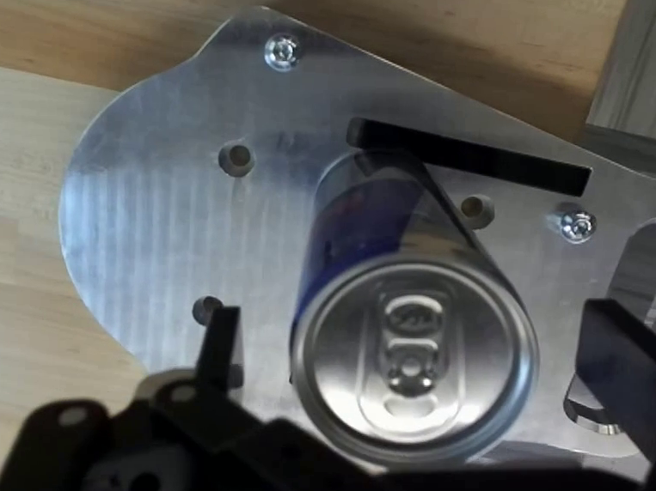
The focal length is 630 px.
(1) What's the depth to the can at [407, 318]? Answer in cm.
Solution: Estimated at 13.9 centimeters.
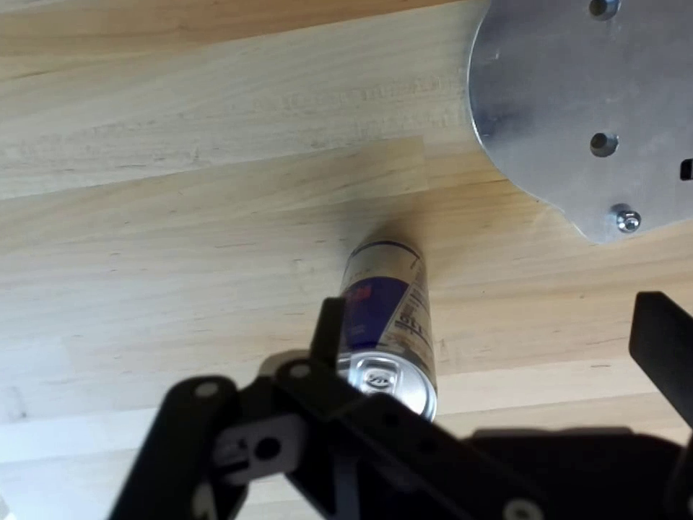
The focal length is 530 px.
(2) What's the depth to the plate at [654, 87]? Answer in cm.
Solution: Estimated at 26.3 centimeters.
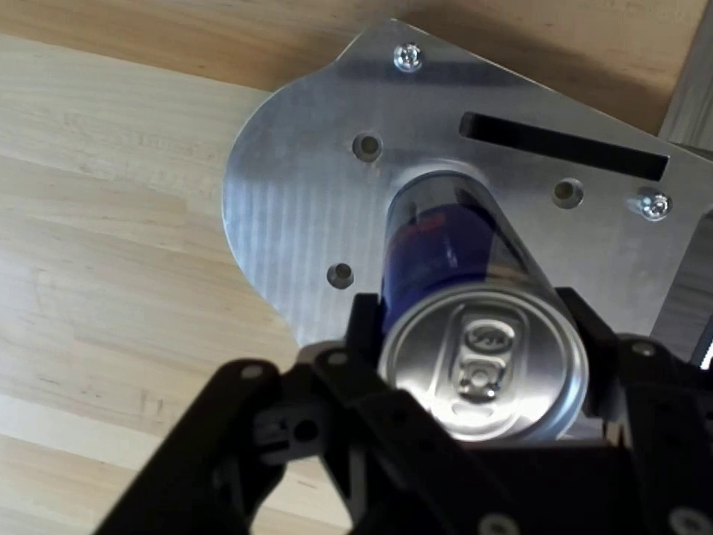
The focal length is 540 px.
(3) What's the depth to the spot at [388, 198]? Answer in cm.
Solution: Estimated at 27.5 centimeters.
